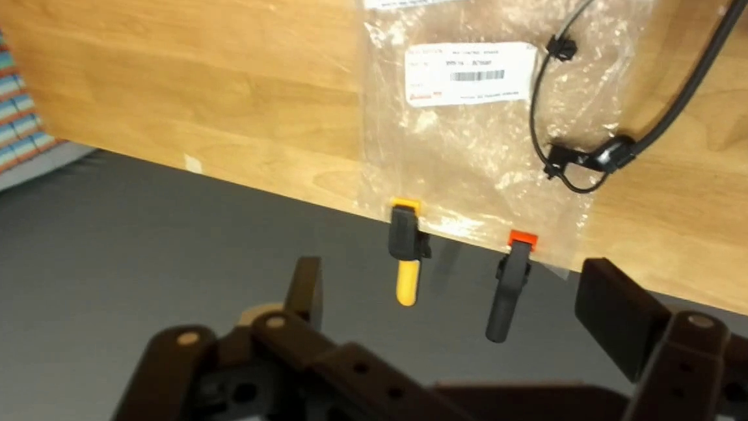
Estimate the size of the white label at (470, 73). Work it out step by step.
Actual size ≈ 11.0 cm
Opposite edges: (405, 75), (532, 73)
Apparent size = √((532 − 405)² + (75 − 73)²) = 127 px
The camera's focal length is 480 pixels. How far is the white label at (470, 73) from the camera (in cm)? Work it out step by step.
Depth = focal length × actual size / apparent size = 480 × 11.0 / 127 = 41.6 cm
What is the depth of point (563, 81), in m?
0.394
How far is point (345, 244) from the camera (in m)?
1.003
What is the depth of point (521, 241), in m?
0.493
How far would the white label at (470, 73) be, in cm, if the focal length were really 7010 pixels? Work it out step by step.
Depth = focal length × actual size / apparent size = 7010 × 11.0 / 127 = 607.2 cm
